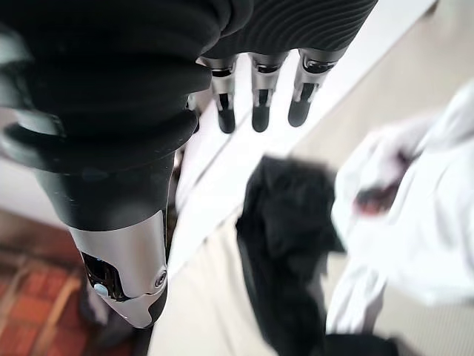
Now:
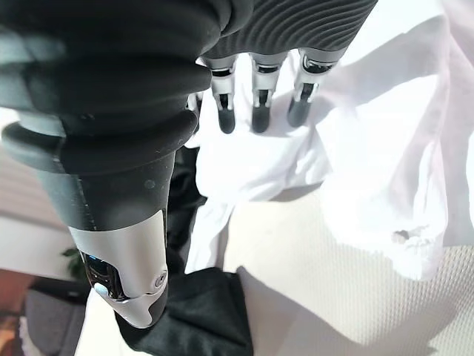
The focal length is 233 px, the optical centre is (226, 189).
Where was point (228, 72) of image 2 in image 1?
on the gripper
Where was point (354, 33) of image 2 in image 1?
on the gripper
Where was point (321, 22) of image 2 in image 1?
on the gripper
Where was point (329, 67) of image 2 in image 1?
on the gripper
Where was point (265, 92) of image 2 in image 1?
on the gripper
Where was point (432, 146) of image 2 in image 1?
out of view
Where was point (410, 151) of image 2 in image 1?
out of view
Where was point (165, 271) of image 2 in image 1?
on the gripper
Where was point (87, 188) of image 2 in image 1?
on the gripper
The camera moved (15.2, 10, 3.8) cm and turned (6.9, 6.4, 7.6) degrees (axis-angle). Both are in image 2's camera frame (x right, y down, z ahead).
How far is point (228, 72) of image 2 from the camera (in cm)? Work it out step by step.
Match in image 1: it moves with the camera, so can't triangulate
Depth ~ 12.5 cm
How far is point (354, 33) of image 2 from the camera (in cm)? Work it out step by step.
Match in image 1: it moves with the camera, so can't triangulate
Depth ~ 8.7 cm
